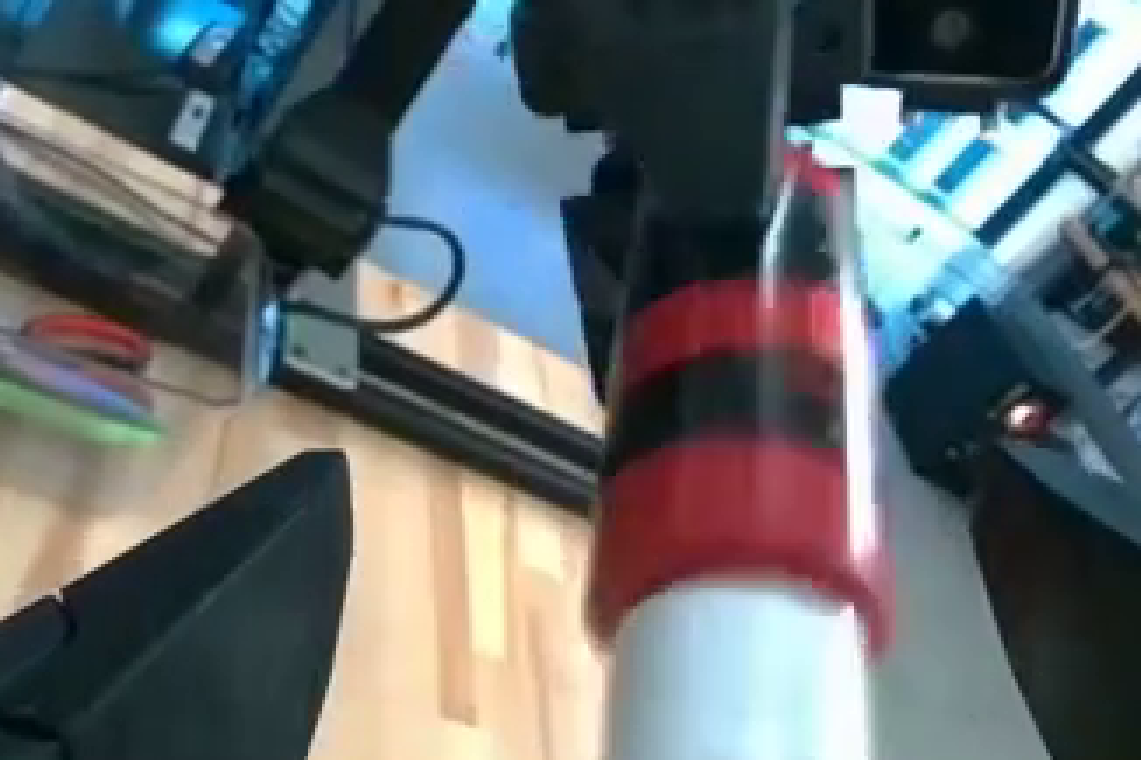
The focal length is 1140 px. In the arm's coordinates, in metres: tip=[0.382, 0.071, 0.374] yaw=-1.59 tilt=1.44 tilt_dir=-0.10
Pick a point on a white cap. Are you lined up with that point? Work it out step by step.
White cap: at (740, 758)
Where the gripper would land if it went straight down: (676, 528)
Error right in the image ≈ 0.008 m
Error up in the image ≈ -0.020 m
Image right, in the arm's axes = (cos(yaw), sin(yaw)) = (cos(-1.59), sin(-1.59)) = (-0.019, -1.000)
Image up, in the arm's axes = (-sin(yaw), cos(yaw)) = (1.000, -0.019)
Move = error right × image right + error up × image up = 0.008 × (-0.019, -1.000) + (-0.020) × (1.000, -0.019) = (-0.020, -0.008) m
Goal = tip + move = (0.382, 0.071) + (-0.020, -0.008) = (0.362, 0.063) m
Length of the move = √((-0.020)² + (-0.008)²) = 0.022 m
Lined up (within 0.02 m)? 0.022 ≥ 0.02, so no
